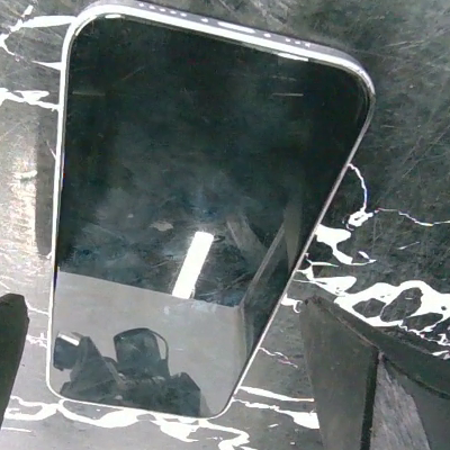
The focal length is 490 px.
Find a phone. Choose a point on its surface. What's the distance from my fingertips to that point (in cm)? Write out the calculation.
Where the fingertips would meet: at (161, 308), depth ≈ 14.9 cm
Phone: at (206, 200), depth ≈ 13.0 cm
Forward = object depth - fingertip depth = 13.0 - 14.9 = -1.9 cm
Right of the fingertips ≈ 1.3 cm
Down from the fingertips ≈ -3.1 cm
Total distance = √(forward² + right² + down²) = √((-1.9)² + 1.3² + (-3.1)²) = 3.9 cm
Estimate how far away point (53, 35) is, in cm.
11.0
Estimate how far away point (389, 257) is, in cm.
14.8
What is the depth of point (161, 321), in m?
0.163
